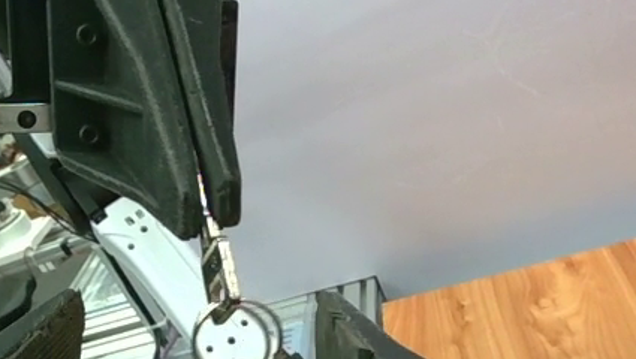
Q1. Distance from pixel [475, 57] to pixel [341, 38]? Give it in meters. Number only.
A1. 0.134

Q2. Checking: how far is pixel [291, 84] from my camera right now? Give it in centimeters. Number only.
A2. 70.8

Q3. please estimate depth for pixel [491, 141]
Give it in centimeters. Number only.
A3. 72.3

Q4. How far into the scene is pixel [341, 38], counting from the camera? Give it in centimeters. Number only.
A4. 68.3

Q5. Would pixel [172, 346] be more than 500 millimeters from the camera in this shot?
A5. yes

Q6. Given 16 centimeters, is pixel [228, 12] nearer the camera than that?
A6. no

